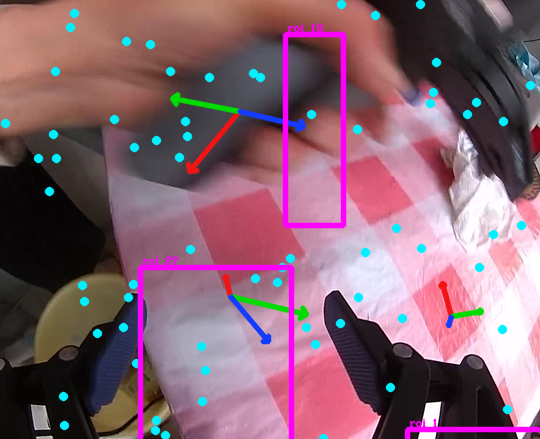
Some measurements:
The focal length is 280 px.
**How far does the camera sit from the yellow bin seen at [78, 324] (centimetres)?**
Approximately 32.6 cm.

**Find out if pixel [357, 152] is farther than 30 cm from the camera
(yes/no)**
No.

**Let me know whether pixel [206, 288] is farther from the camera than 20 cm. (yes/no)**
No.

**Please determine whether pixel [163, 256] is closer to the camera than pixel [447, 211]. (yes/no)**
Yes.

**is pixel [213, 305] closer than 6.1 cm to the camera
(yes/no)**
No.

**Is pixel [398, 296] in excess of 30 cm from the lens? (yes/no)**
No.

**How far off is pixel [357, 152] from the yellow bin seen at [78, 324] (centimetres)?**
Approximately 43.6 cm.

